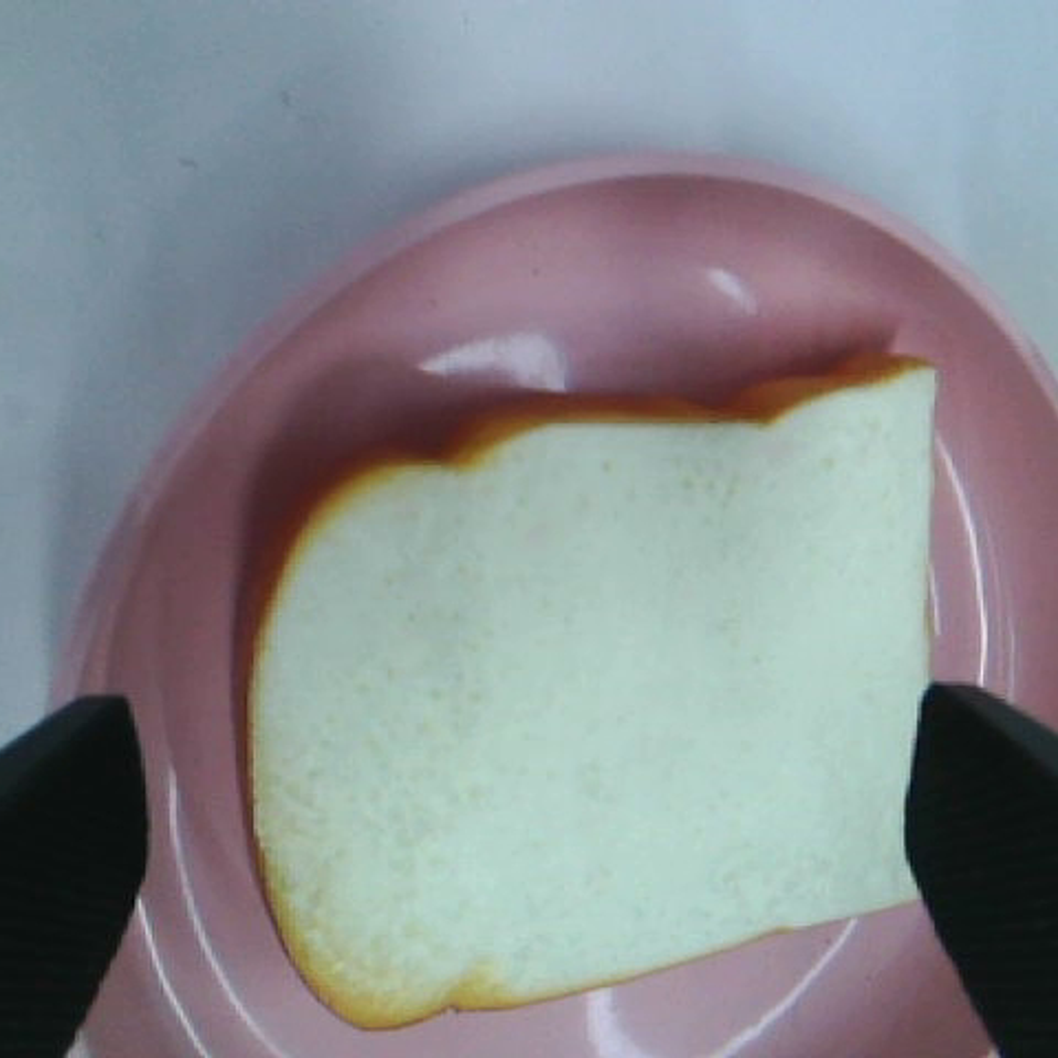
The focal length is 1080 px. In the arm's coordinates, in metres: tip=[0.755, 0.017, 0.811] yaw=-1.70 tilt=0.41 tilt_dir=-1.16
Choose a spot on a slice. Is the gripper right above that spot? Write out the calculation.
Slice: pixel (596, 706)
Where the gripper would land: (399, 630)
Error right in the image ≈ 0.034 m
Error up in the image ≈ -0.017 m
Image right, in the arm's axes = (cos(yaw), sin(yaw)) = (cos(-1.70), sin(-1.70)) = (-0.129, -0.992)
Image up, in the arm's axes = (-sin(yaw), cos(yaw)) = (0.992, -0.129)
Move = error right × image right + error up × image up = 0.034 × (-0.129, -0.992) + (-0.017) × (0.992, -0.129) = (-0.021, -0.032) m
Goal = tip + move = (0.755, 0.017) + (-0.021, -0.032) = (0.734, -0.015) m
Length of the move = √((-0.021)² + (-0.032)²) = 0.038 m
Lined up (within 0.02 m)? 0.038 ≥ 0.02, so no
